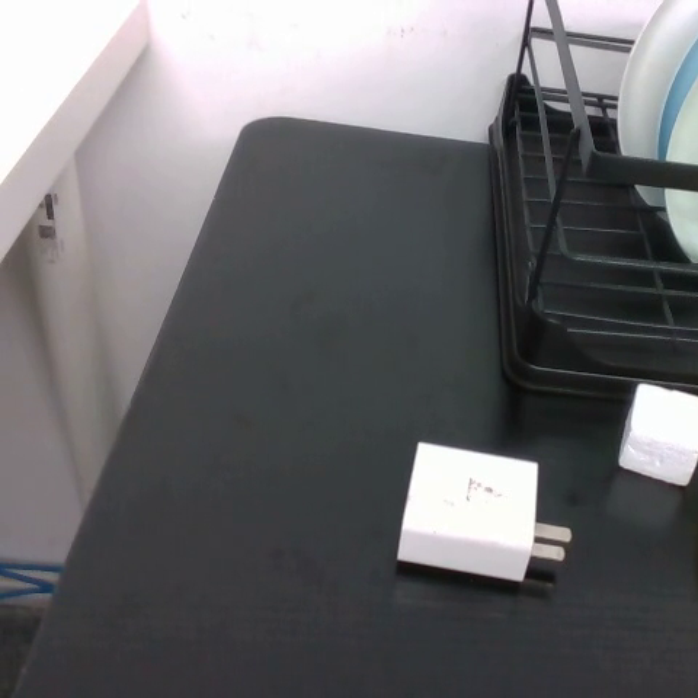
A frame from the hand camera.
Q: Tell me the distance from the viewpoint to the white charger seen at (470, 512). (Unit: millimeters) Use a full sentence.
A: The camera is separated from the white charger seen at (470, 512) by 361 millimeters.
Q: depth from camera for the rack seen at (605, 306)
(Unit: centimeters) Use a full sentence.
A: The rack seen at (605, 306) has a depth from the camera of 51.2 centimeters.
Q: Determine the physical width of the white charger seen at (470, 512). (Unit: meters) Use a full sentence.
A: The span of the white charger seen at (470, 512) from edge to edge is 0.051 meters.
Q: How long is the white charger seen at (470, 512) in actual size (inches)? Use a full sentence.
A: The true length of the white charger seen at (470, 512), not its pixel size, is 2.9 inches.
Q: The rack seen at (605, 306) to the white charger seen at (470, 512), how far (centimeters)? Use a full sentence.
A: Taking depth into account, the rack seen at (605, 306) and the white charger seen at (470, 512) are 19.5 centimeters apart.
